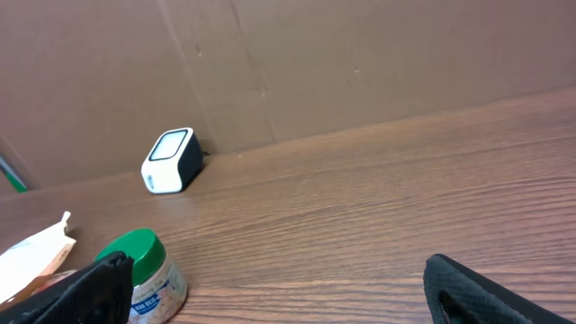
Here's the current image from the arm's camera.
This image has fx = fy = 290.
### Report the depth value at point (164, 250). Tell me briefly.
Its depth is about 307 millimetres.

### What depth does the camera see point (39, 167) at? Tell me briefly.
The depth is 857 millimetres.

### Find the distance between point (335, 31) and point (431, 143). Tell me briefly.
Somewhere around 259 millimetres.

### Find the depth of point (564, 180). Tell me briefly.
329 millimetres, roughly.

### Pick the farther one: point (109, 37) or point (431, 143). Tell me briefly.
Point (109, 37) is further.

